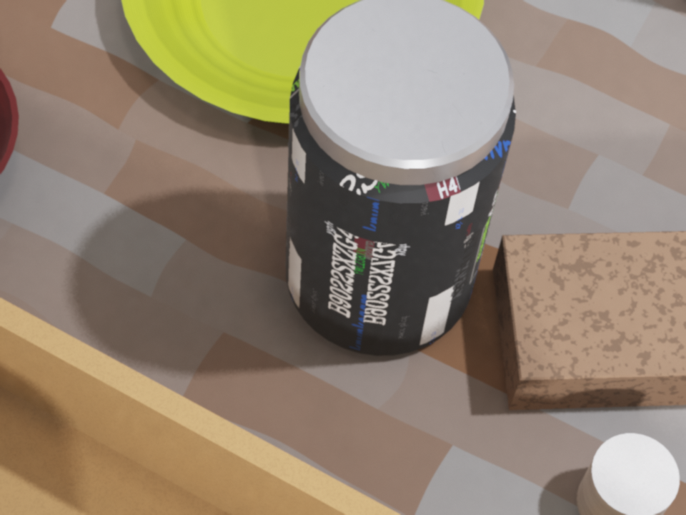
measured depth of the surface at [262, 99] - 0.690m
dist the jar at [394, 170] to the cylinder at [629, 478] - 0.169m
lens-to-jar at [394, 170] distance - 0.515m
sensor-to-cylinder at [629, 478] distance - 0.586m
